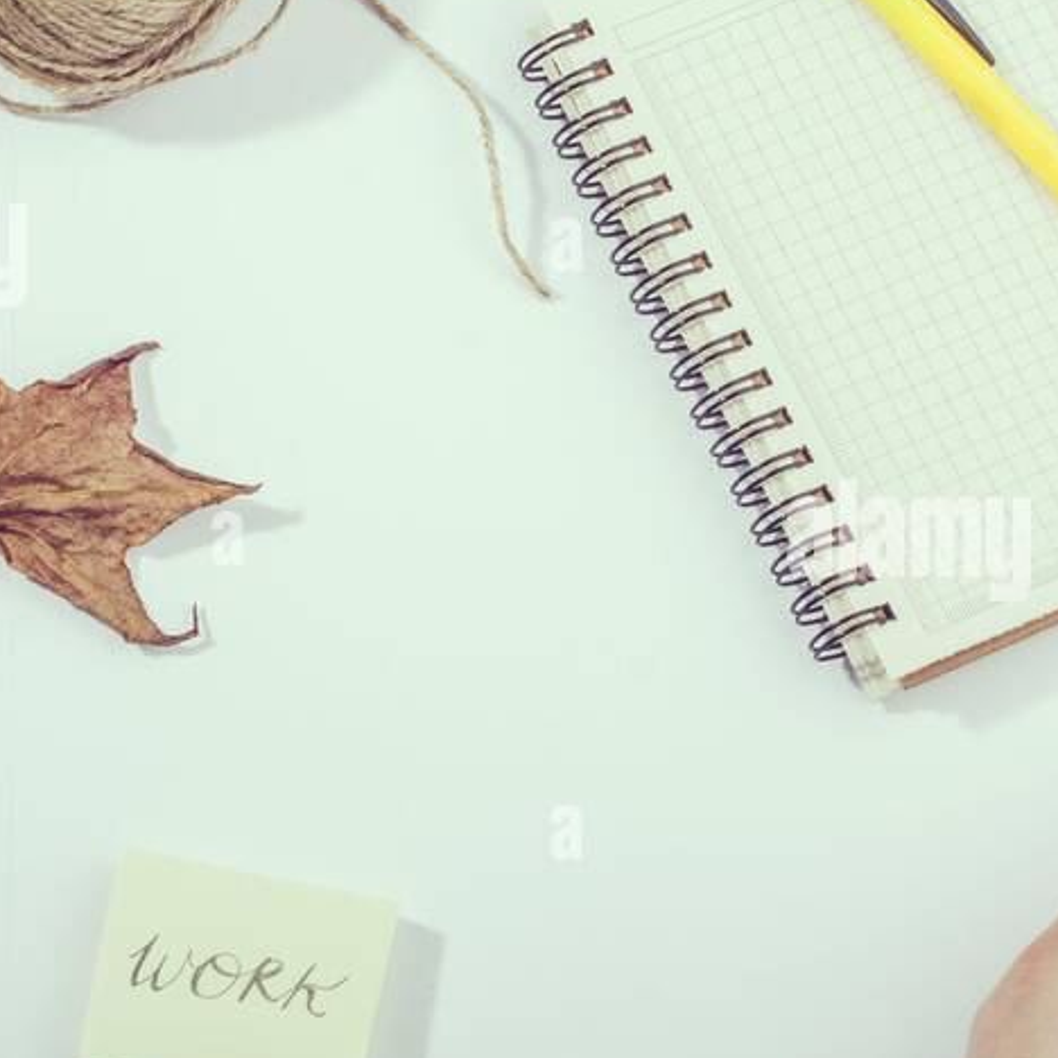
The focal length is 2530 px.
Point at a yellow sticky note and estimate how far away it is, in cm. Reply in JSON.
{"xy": [236, 986], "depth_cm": 45.8}
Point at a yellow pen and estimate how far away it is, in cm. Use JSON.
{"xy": [1043, 150], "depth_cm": 46.8}
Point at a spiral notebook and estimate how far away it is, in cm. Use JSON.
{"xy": [946, 261], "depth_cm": 47.1}
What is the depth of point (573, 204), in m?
0.480
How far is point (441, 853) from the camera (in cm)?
46.7
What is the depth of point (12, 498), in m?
0.459
